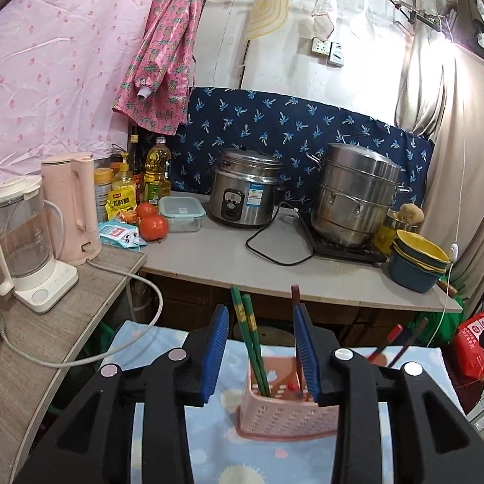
**Question:** To centre the pink kettle by extending the frame, which side should I extend, left or right?
**Answer:** left

**Question:** If a gripper meant to grasp the rightmost of the rice cooker or the pink kettle in the image slipped onto the other one, which did it end up grasping?
**Answer:** the pink kettle

**Question:** Should the photographer's focus distance for the rice cooker be set farther or nearer compared with that for the pink kettle?
**Answer:** farther

**Question:** In a depth map where nearer surfaces are rendered brighter, which of the pink kettle or the rice cooker would appear brighter?
**Answer:** the pink kettle

**Question:** Which side edge, left or right, could the steel steamer pot located at 356,195 reach with the shorter sideways trip?
**Answer:** right

